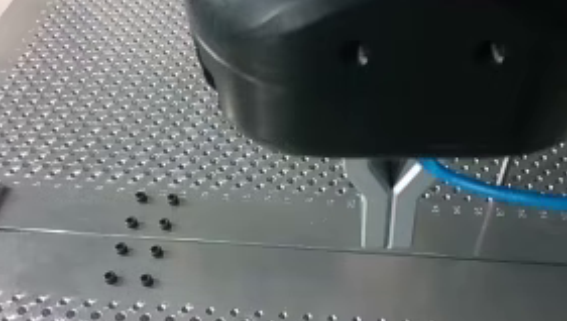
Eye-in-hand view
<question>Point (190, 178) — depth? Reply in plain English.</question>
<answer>It's 607 mm away.</answer>
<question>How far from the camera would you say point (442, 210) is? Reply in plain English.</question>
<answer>Somewhere near 561 mm.</answer>
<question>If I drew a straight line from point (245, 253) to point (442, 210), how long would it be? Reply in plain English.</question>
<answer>I get 187 mm.</answer>
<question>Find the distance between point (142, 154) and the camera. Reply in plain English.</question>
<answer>Its depth is about 634 mm.</answer>
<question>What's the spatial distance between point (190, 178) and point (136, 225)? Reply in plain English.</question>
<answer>About 71 mm, straight-line.</answer>
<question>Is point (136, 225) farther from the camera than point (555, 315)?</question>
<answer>yes</answer>
